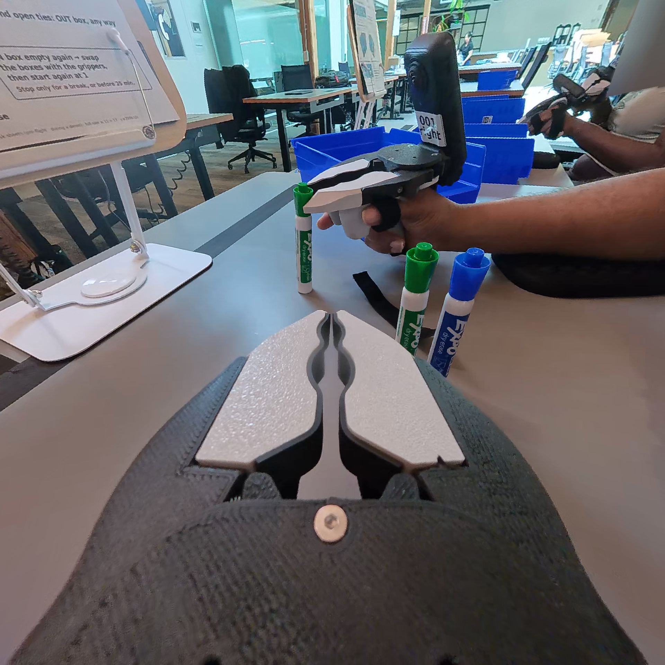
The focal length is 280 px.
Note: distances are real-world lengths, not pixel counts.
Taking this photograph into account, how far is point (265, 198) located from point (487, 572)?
68.1 cm

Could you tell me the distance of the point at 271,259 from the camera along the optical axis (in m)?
0.41

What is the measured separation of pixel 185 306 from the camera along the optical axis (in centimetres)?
33.5

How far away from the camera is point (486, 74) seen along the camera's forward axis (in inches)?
83.70

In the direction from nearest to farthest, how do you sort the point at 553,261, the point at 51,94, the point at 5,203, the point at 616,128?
the point at 51,94 → the point at 553,261 → the point at 616,128 → the point at 5,203

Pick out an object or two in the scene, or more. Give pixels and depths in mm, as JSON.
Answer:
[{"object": "black strap", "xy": [374, 298], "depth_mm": 319}, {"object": "blue marker", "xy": [457, 309], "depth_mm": 171}, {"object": "table", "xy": [539, 414], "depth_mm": 212}]

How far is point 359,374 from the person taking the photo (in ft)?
0.29

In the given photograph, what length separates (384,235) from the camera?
0.32 metres

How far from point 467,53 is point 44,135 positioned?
6928 mm

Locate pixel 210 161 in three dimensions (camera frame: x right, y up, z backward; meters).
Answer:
(-1.799, 2.517, -4.100)

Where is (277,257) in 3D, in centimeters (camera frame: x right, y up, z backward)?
(-8.1, 11.0, -41.0)

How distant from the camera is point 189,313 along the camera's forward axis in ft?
1.06

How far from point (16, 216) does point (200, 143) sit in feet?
3.42

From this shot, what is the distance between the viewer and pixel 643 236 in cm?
29.7

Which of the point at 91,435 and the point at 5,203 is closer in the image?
the point at 91,435

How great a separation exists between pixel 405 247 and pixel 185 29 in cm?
656.5

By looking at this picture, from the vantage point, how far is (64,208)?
149.7cm

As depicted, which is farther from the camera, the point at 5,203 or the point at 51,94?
the point at 5,203
